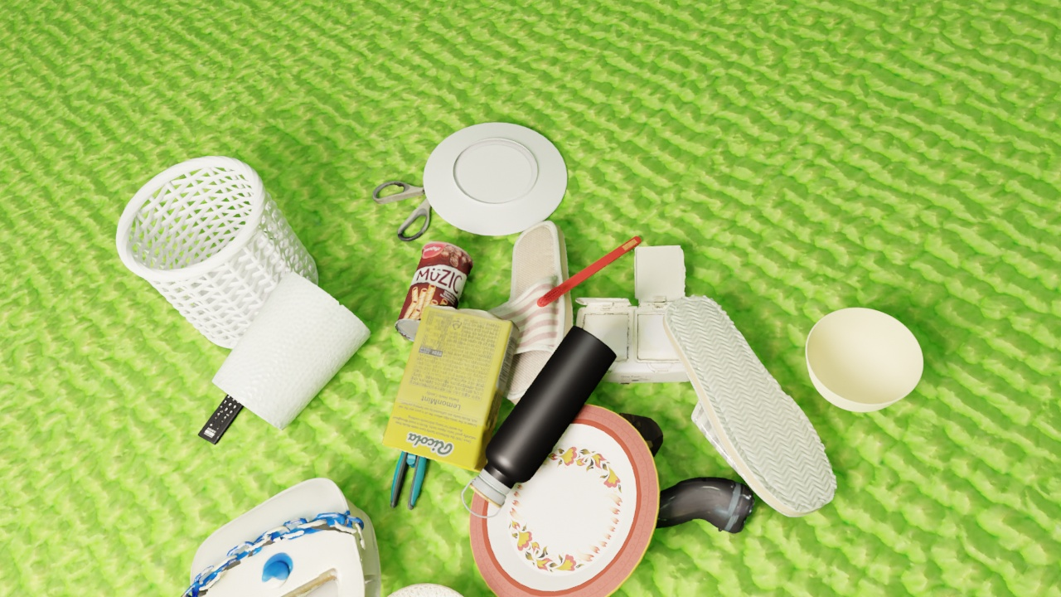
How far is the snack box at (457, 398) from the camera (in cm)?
89.2
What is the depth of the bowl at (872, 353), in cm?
84.7
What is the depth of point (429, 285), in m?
0.957
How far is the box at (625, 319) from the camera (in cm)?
92.5
